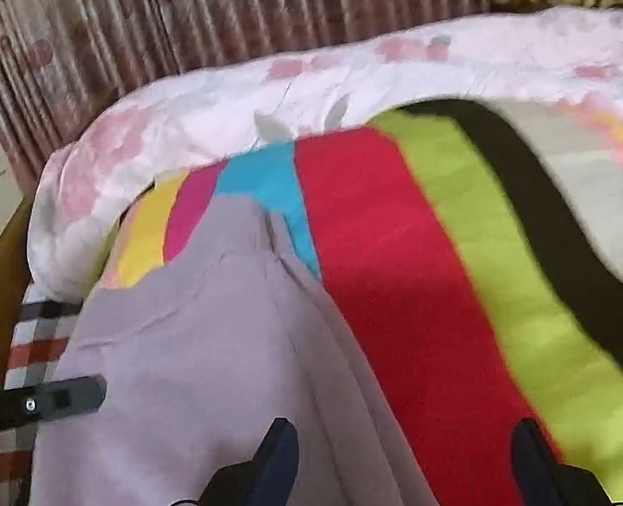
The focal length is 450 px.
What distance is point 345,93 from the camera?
55.2 centimetres

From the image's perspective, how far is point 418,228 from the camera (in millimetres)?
234

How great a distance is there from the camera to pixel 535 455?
0.09 meters

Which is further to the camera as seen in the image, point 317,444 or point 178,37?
point 178,37

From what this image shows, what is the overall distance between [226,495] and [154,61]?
1647 millimetres

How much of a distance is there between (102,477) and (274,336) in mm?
99

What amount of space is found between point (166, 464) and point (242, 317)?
75 millimetres

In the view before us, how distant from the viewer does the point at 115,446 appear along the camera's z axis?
0.550ft

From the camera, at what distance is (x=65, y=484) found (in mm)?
156

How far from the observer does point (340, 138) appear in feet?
1.07

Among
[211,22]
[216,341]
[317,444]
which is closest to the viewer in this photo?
[317,444]

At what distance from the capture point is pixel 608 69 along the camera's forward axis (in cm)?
73.8

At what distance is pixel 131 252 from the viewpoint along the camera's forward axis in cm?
29.9

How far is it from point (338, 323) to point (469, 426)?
0.233 feet

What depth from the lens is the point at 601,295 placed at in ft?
0.60

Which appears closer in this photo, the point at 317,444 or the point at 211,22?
the point at 317,444

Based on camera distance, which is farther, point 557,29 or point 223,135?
point 557,29

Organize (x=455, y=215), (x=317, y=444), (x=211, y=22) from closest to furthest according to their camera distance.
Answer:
(x=317, y=444), (x=455, y=215), (x=211, y=22)

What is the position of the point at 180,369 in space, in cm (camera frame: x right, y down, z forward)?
(-6.1, 5.1, 19.4)

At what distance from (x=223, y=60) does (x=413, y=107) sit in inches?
51.90

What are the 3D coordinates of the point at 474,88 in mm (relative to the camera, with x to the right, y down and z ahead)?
(197, -218, 522)

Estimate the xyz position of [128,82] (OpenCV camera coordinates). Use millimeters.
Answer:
(-688, -631, 1457)

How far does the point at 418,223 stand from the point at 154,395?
159mm
